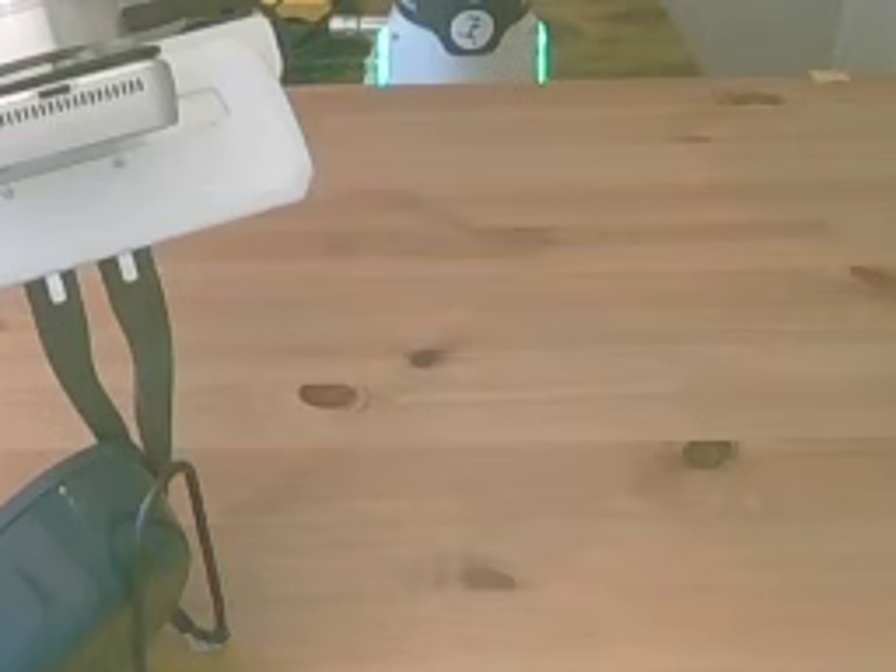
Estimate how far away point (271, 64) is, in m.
0.562
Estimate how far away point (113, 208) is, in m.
0.543
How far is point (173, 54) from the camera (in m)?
0.552
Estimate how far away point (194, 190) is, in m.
0.550
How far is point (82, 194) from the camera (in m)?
0.540
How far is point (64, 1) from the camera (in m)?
0.521
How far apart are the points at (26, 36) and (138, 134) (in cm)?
6.2
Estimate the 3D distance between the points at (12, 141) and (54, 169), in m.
0.020
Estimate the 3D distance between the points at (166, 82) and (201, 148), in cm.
3.0
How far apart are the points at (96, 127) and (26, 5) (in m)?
0.059
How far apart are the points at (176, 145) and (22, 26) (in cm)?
7.9
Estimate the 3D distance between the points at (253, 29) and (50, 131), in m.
0.097
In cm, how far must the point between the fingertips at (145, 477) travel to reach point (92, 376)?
4.9
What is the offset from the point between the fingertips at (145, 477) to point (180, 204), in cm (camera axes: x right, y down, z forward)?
1.5, -11.1, -0.8
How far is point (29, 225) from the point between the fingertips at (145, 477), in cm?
11.4
